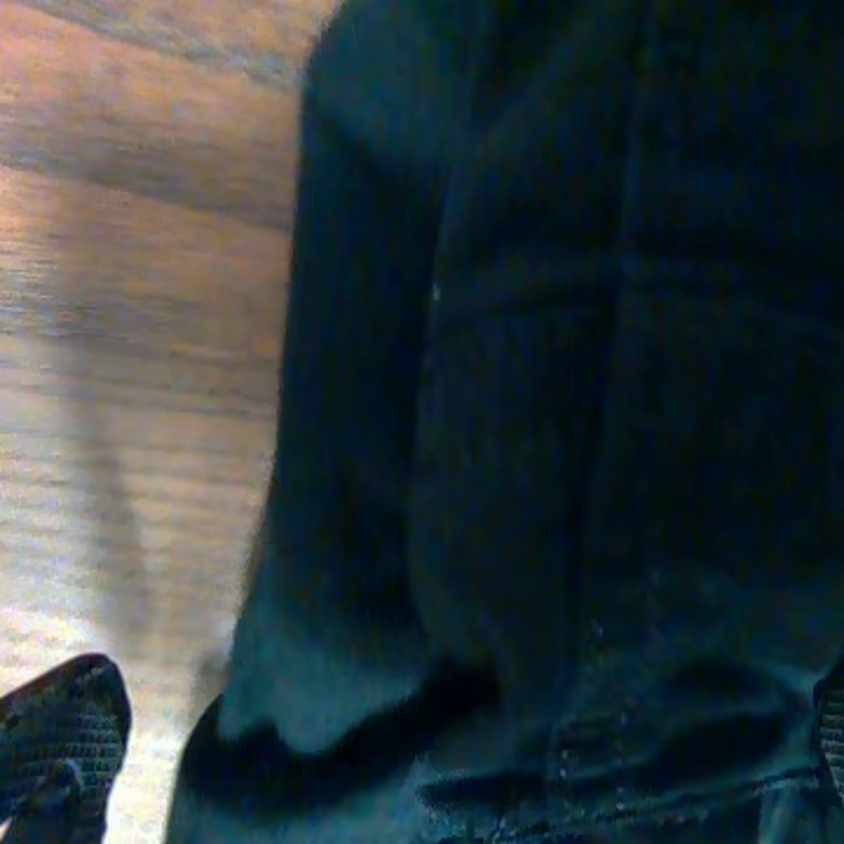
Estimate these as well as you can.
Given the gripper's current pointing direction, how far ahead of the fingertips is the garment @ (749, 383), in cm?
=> 1.1 centimeters.
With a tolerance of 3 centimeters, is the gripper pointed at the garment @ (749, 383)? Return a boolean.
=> False
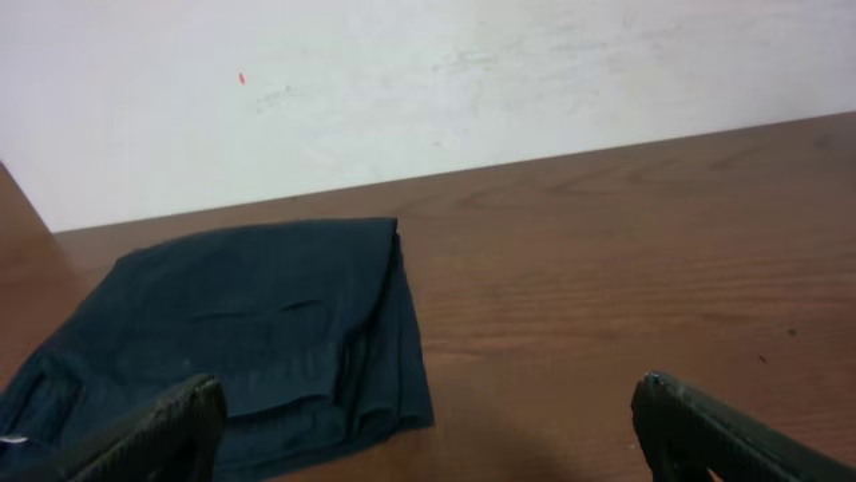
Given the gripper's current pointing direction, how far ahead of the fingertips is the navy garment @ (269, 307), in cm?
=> 19.3 centimeters.
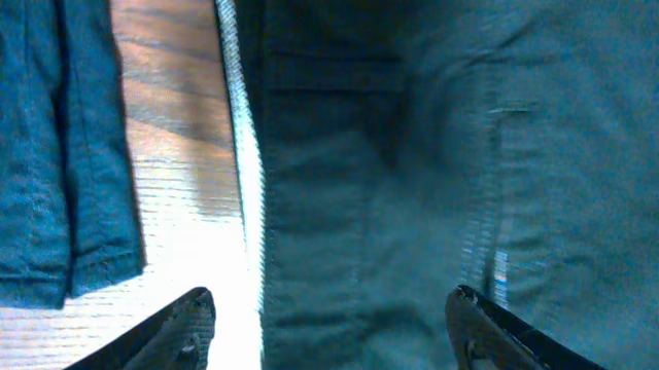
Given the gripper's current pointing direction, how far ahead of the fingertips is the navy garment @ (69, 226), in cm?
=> 2.9 centimeters.
